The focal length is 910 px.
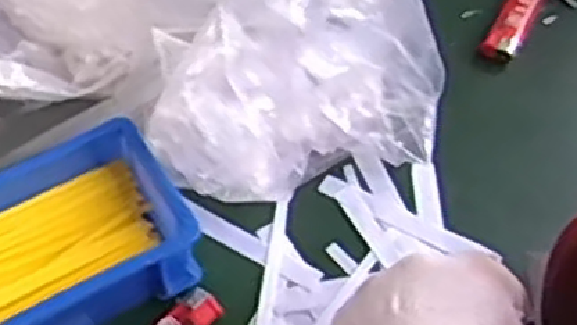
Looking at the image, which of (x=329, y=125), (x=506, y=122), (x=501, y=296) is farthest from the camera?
(x=506, y=122)

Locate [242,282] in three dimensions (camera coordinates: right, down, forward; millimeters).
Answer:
(-27, 68, 522)

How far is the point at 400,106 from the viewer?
56.9 cm

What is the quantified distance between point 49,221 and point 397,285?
0.726ft

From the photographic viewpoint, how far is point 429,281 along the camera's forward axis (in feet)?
1.233

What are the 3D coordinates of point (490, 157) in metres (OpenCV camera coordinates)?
(0.124, -0.003, 0.585)

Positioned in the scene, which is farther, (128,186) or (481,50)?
(481,50)

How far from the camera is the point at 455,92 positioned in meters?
0.610

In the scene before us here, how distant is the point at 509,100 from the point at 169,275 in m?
0.263

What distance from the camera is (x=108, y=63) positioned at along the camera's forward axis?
0.565 meters

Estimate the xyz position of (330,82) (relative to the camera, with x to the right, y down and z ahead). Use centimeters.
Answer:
(2.4, -4.7, 54.3)

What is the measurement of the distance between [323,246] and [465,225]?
83 mm

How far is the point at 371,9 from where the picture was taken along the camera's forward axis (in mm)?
520

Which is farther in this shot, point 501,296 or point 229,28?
point 229,28

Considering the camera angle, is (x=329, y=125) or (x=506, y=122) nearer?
(x=329, y=125)

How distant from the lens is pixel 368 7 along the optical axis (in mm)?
520

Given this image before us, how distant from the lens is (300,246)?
0.539 metres

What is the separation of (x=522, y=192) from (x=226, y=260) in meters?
0.185

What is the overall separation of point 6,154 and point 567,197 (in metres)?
0.345

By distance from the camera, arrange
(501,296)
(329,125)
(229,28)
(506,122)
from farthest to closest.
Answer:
(506,122) > (329,125) > (229,28) > (501,296)

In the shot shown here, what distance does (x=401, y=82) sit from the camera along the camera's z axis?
1.872 feet

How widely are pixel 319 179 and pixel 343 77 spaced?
0.220 ft

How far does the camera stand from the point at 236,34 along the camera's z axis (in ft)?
1.653
